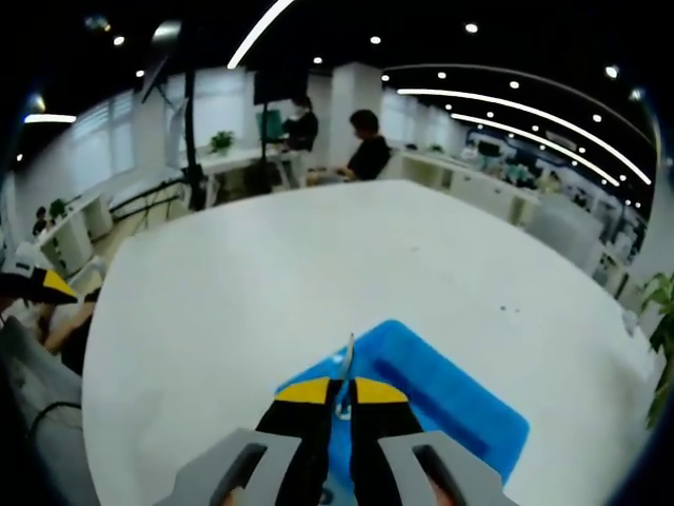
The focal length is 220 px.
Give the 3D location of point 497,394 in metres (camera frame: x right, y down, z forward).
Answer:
(0.170, 0.136, 0.167)

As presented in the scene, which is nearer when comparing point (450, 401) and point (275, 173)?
point (450, 401)

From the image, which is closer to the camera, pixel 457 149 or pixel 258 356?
pixel 258 356

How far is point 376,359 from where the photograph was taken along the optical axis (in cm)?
20.3

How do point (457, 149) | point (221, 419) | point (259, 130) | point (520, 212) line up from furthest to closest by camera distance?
point (457, 149)
point (520, 212)
point (259, 130)
point (221, 419)

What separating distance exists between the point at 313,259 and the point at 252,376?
0.708 feet

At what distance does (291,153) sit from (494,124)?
5144mm

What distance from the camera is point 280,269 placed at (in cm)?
33.3

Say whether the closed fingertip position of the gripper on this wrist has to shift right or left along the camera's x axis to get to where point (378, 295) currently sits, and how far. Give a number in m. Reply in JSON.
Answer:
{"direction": "right", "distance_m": 0.048}

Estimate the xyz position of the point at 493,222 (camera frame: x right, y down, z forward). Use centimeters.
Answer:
(53.4, -16.2, 63.3)

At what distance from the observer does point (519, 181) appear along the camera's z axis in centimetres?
327.4

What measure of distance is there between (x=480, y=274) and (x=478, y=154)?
5.129 m

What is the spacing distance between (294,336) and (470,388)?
0.182 metres

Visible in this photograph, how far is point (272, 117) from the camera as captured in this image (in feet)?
4.298

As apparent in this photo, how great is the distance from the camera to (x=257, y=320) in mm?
246

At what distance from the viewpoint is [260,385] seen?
180mm

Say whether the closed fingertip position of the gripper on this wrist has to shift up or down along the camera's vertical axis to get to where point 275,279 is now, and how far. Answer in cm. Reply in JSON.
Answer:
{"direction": "up", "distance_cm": 4.6}

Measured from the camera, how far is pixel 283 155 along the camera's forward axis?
1882 mm

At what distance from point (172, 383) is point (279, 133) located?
1670 mm

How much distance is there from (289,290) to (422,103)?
234.19 inches

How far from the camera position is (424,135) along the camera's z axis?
15.060ft

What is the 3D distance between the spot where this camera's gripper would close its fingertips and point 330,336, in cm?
11.3

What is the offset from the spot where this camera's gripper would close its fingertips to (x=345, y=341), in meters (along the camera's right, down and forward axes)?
(0.002, 0.016, 0.107)

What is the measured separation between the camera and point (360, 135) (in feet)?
4.903

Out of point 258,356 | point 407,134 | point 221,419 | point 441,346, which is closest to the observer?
point 221,419

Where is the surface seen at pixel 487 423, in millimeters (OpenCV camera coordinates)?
(122, 128, 121)
